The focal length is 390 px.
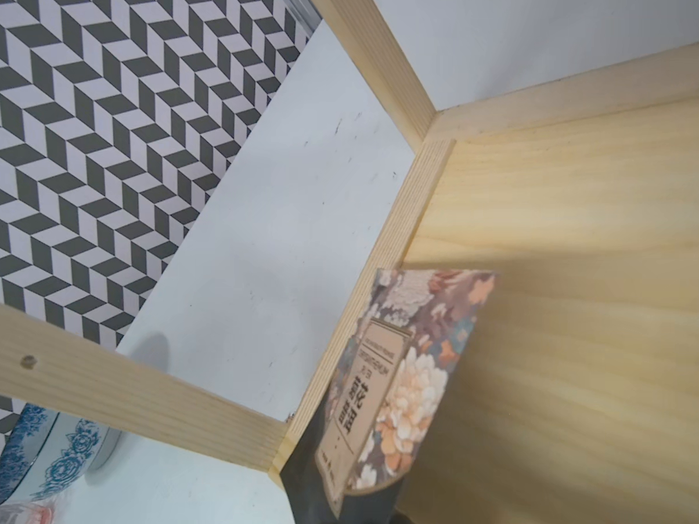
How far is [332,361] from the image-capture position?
0.169m

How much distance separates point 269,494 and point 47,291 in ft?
1.258

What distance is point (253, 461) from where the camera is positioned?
0.499 ft

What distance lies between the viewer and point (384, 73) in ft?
0.616

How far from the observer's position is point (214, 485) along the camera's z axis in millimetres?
201

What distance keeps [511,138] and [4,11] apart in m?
0.461

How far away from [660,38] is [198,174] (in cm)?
44.6

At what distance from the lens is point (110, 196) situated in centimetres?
43.5

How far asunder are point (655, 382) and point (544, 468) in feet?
0.109

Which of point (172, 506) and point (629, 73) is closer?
point (629, 73)

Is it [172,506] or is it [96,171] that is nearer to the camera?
[172,506]

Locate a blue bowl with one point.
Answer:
(53,451)

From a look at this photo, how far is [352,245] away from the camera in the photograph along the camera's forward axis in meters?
0.228

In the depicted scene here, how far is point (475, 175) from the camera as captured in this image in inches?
6.91

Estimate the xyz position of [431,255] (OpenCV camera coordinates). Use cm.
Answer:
(3.4, -0.2, 16.7)

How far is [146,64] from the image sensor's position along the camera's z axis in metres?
0.442

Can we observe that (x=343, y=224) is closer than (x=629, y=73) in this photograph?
No

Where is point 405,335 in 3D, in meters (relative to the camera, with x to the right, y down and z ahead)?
(0.017, 0.021, 0.116)
